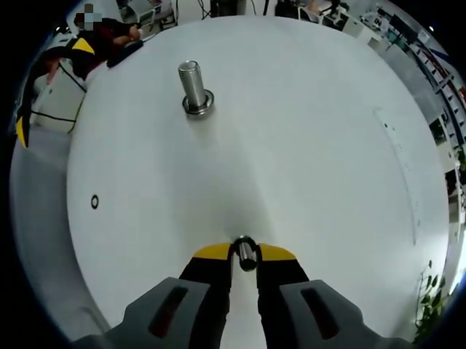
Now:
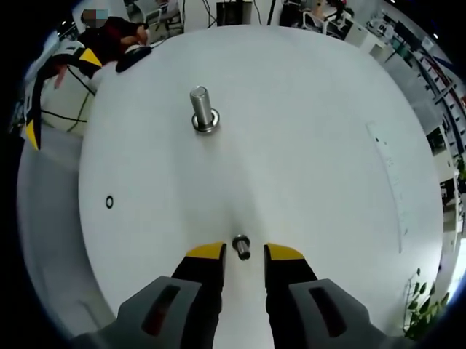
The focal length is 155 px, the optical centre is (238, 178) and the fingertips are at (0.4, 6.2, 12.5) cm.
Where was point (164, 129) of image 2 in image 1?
[154, 118]
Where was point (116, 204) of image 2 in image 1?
[103, 204]
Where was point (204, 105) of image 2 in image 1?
[195, 81]
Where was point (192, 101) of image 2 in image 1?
[181, 78]
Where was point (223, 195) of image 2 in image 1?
[220, 188]
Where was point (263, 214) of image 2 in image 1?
[269, 210]
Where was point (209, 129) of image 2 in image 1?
[202, 110]
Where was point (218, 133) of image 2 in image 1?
[213, 117]
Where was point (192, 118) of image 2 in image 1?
[183, 101]
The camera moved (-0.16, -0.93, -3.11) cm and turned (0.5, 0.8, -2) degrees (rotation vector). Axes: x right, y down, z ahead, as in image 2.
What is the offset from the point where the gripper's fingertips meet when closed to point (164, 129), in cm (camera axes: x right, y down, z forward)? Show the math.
In image 1: (154, 118)
Lens distortion: too large to triangulate
Depth ≈ 19.8 cm
Right of the camera ≈ -10.6 cm
Down from the camera ≈ -7.0 cm
Offset = (right, down, depth) - fingertips = (-10.6, -7.0, 19.8) - (0.4, 6.2, 12.5) = (-11.0, -13.2, 7.3) cm
Would the fingertips close on that exact spot? no
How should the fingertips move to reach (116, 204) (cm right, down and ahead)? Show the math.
In image 1: (103, 204)
Lens distortion: too large to triangulate
Depth ≈ 16.8 cm
Right of the camera ≈ -17.3 cm
Down from the camera ≈ 3.8 cm
Offset = (right, down, depth) - fingertips = (-17.3, 3.8, 16.8) - (0.4, 6.2, 12.5) = (-17.7, -2.4, 4.3) cm
Would the fingertips close on that exact spot? no
